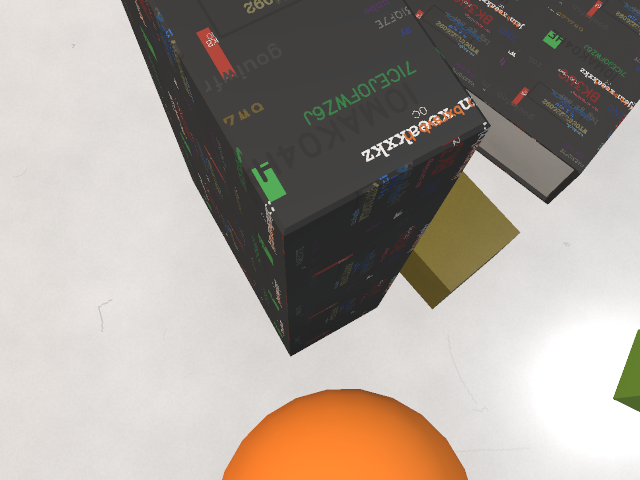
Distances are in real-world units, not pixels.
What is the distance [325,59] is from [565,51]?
0.185m

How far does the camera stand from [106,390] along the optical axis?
0.264m

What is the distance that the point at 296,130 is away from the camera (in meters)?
0.113

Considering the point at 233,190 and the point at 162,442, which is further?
the point at 162,442

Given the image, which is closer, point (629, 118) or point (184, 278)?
point (184, 278)

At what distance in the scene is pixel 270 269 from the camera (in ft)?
0.522

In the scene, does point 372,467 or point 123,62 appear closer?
point 372,467

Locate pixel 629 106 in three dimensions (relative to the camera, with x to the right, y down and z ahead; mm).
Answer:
(118, -51, 265)

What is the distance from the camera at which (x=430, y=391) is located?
26.8 cm

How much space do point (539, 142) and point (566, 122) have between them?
0.045ft

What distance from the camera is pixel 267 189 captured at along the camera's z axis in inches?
4.34

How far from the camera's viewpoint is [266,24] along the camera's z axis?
118 mm

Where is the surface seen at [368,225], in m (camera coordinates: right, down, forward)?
(0.009, -0.003, 0.134)

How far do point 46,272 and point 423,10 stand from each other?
0.595ft

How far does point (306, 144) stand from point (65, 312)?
0.191 metres

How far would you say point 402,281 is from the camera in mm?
280

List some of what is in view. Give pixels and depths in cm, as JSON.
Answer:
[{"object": "block", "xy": [457, 242], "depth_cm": 24.9}]

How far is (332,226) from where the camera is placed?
12.0cm
